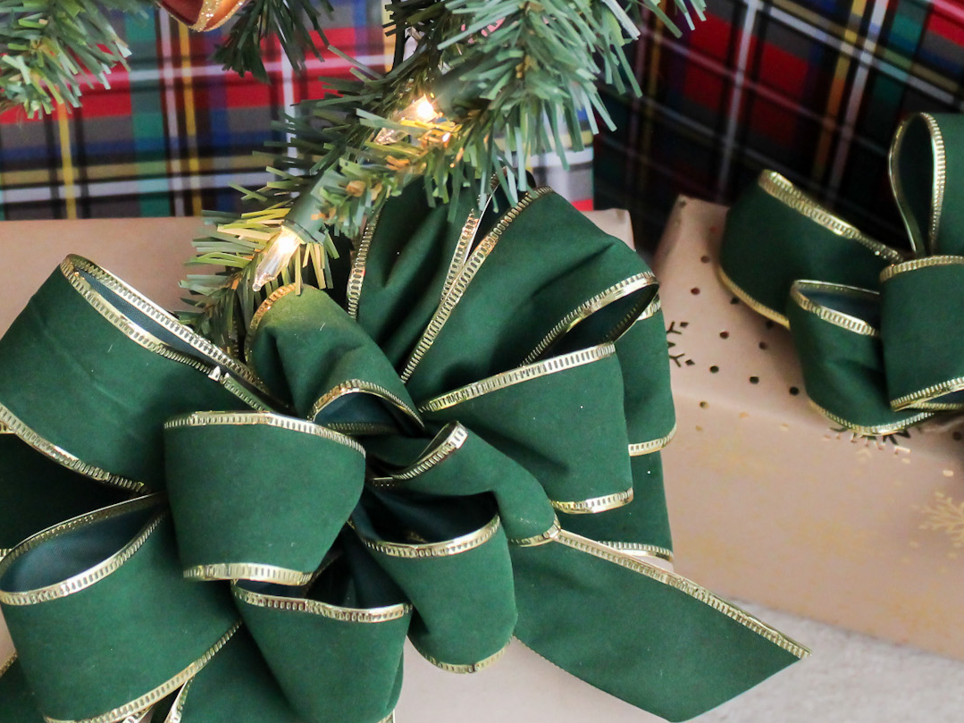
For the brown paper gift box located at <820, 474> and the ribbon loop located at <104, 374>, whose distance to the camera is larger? brown paper gift box
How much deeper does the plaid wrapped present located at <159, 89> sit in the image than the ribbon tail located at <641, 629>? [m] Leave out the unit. 0.201
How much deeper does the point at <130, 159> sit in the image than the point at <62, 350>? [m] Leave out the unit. 0.265
